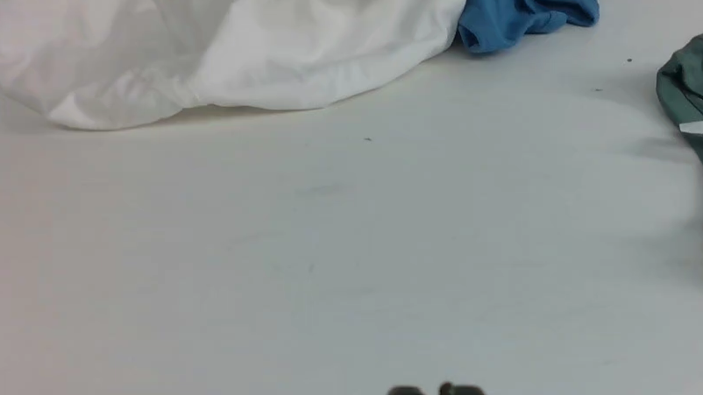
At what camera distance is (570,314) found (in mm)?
317

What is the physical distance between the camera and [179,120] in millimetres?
440

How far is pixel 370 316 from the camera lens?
0.320 metres

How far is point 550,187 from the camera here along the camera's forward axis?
0.386 meters

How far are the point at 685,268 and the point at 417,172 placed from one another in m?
0.136

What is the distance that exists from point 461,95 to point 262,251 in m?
0.168

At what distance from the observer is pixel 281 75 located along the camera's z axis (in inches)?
17.60

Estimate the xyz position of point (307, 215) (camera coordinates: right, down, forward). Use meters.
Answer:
(-0.021, 0.008, 0.373)

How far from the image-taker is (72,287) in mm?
340

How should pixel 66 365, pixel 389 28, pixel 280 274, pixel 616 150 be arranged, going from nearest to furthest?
pixel 66 365, pixel 280 274, pixel 616 150, pixel 389 28

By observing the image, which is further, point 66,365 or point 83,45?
point 83,45

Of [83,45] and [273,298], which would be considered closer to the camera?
[273,298]

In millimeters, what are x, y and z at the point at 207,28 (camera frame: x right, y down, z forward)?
(-83, -98, 476)

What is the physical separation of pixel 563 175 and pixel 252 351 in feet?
0.600

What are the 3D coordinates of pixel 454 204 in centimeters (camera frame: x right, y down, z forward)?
(4.9, 0.3, 37.8)

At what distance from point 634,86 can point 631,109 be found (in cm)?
2.6

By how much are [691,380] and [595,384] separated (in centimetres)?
3.7

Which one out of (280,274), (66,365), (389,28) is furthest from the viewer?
(389,28)

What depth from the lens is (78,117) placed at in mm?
430

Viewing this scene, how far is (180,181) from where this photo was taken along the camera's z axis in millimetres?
397

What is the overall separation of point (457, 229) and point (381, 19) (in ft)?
0.560

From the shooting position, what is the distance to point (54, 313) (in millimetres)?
328
